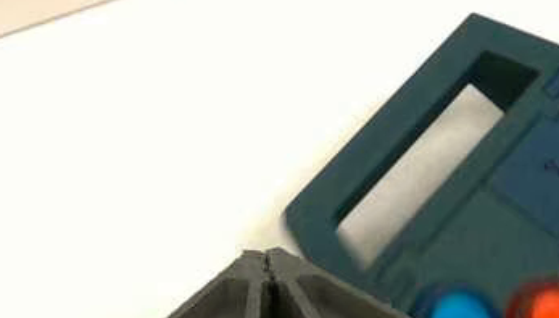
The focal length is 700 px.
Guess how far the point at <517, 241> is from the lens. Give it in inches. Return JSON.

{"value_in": 11}

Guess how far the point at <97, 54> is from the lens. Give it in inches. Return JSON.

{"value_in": 16}

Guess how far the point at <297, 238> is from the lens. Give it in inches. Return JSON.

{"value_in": 12}

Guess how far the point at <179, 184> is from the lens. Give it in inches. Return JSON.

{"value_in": 15}

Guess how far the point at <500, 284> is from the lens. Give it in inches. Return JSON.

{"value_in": 11}

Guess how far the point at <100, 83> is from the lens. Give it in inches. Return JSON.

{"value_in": 16}

